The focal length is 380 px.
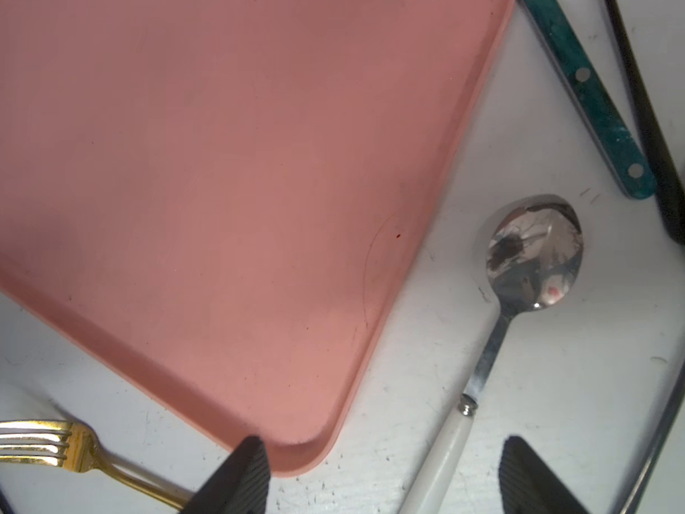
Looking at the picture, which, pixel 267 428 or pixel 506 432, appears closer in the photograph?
pixel 506 432

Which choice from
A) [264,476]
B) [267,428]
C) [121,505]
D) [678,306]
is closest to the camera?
[264,476]

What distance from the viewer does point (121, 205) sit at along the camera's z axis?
0.246 m

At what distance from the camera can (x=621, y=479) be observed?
0.513ft

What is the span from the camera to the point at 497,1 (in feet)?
0.571

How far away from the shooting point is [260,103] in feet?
0.708

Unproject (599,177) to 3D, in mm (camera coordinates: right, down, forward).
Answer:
(118, -34, 160)

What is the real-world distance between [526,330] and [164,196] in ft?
0.699

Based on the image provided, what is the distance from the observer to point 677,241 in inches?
5.85

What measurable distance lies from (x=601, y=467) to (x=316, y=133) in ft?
0.663

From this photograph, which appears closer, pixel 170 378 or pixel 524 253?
pixel 524 253

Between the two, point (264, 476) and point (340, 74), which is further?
point (340, 74)

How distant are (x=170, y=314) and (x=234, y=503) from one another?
0.173 metres

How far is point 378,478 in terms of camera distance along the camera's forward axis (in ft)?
0.633

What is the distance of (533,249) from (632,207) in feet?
0.149

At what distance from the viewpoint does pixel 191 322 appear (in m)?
0.229

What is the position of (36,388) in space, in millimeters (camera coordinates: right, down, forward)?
(-195, 79, 269)

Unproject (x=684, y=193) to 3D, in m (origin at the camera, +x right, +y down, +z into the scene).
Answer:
(0.148, -0.026, 0.147)

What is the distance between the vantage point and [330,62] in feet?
0.663

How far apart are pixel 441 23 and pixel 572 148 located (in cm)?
8.7

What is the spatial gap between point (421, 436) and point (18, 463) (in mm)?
265

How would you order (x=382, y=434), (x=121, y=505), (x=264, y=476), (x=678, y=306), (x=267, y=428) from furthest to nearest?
(x=121, y=505) > (x=267, y=428) > (x=382, y=434) > (x=678, y=306) > (x=264, y=476)

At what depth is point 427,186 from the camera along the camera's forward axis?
0.605ft
